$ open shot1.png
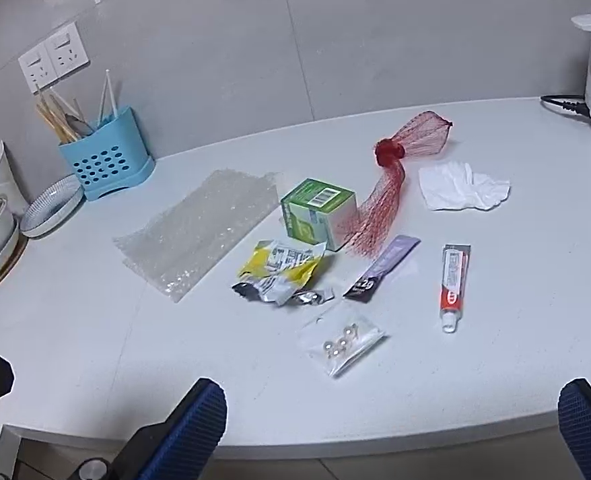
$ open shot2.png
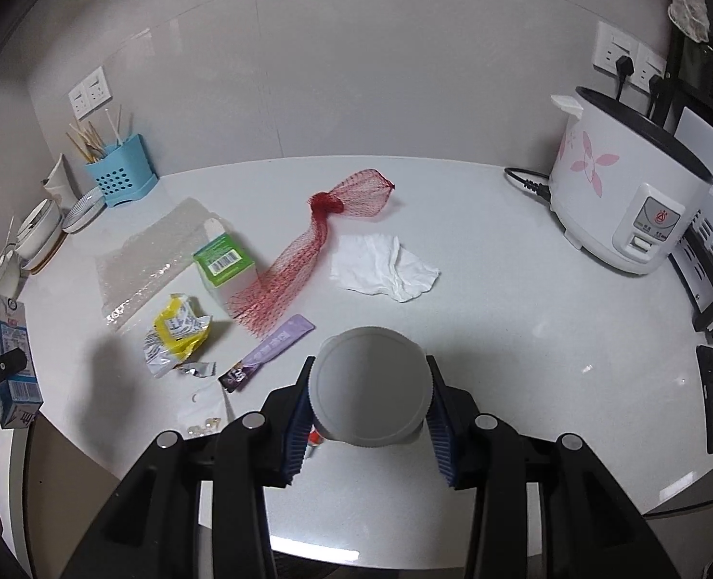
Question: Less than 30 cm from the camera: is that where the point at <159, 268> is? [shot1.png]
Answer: No

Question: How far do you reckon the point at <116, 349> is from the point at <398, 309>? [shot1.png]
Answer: 32.3 cm

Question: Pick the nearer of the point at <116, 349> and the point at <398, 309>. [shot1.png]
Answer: The point at <398, 309>

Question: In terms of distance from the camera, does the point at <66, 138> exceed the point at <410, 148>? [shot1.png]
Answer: Yes

